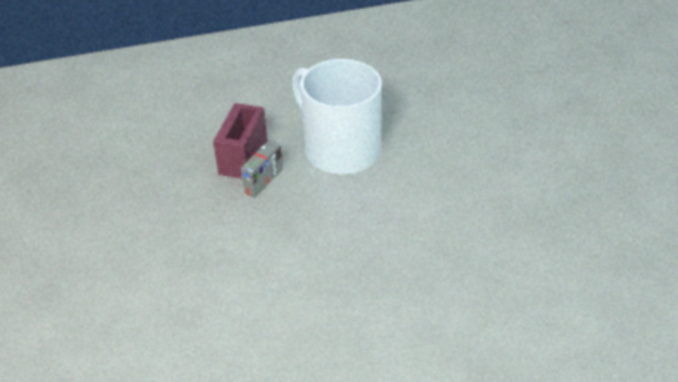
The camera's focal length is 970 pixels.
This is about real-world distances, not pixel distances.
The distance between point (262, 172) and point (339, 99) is 0.142 m.
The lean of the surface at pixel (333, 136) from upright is 0 degrees.
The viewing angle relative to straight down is 48 degrees.
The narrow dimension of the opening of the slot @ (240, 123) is 0.018 m.
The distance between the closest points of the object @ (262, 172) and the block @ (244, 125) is 0.010 m.
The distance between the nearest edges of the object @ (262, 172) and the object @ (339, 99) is 0.034 m.
